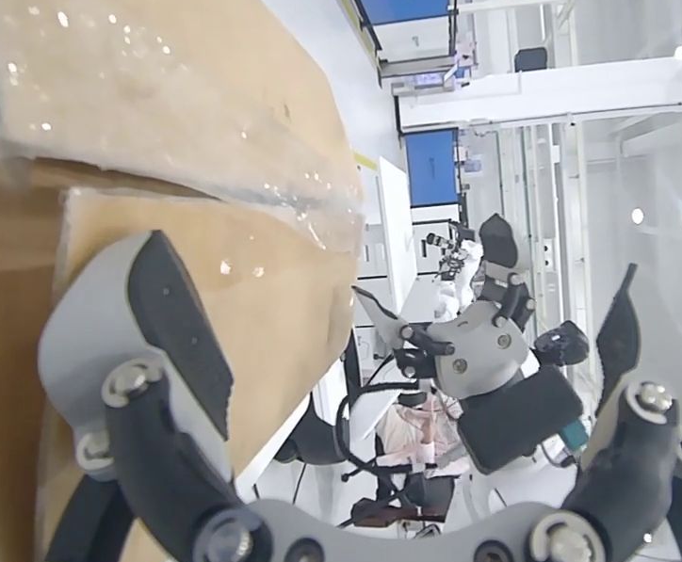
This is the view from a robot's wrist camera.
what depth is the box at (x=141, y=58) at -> 133 mm
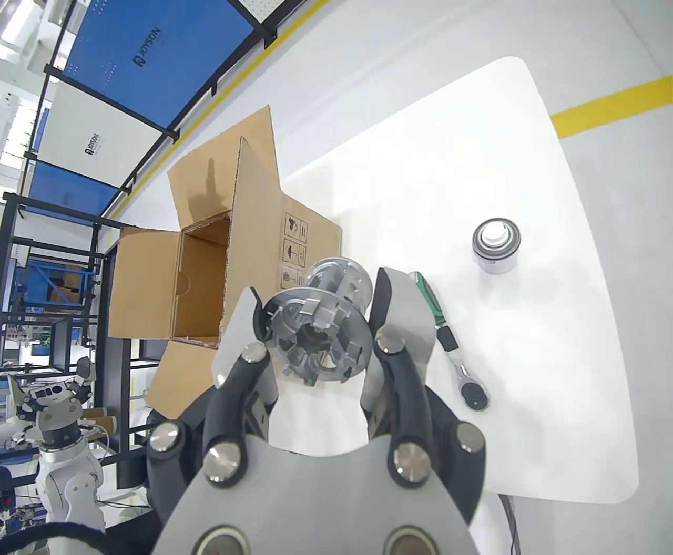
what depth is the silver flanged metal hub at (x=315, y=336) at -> 111 mm
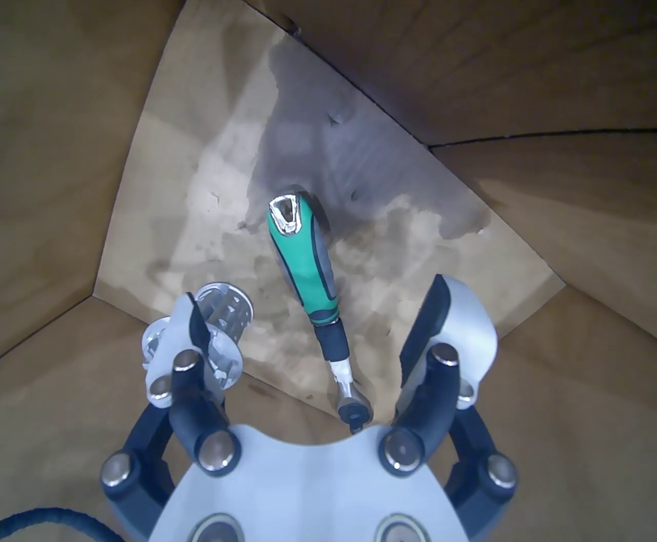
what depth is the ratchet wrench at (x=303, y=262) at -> 140 mm
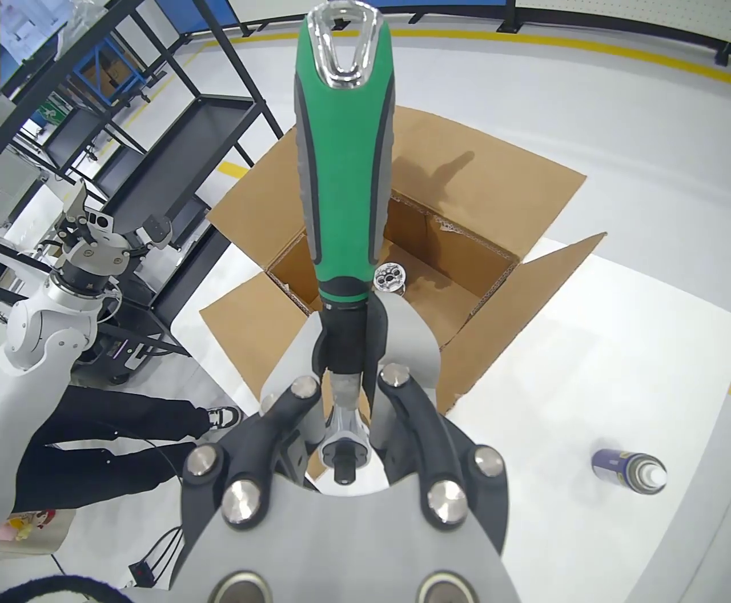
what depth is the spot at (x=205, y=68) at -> 2637 mm
